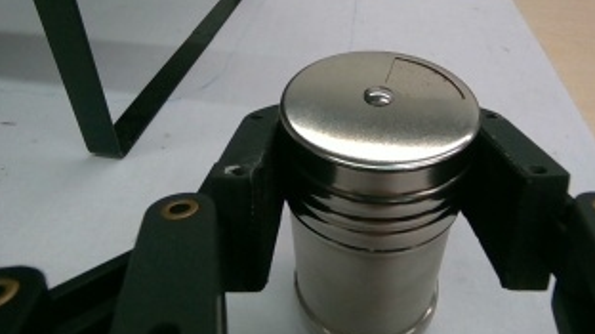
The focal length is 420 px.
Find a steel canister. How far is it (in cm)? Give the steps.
Location: (380, 113)
Opposite edges: (288, 196), (456, 196)
Span in pixels = 456 - 288 = 168 px
Physical span: about 3.1 cm
Distance from the camera = focal length * physical span / span in pixels = 420 * 3.1 / 168 = 7.8 cm
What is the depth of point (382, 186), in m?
0.068
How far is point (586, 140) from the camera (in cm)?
19.7
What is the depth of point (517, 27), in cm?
29.3
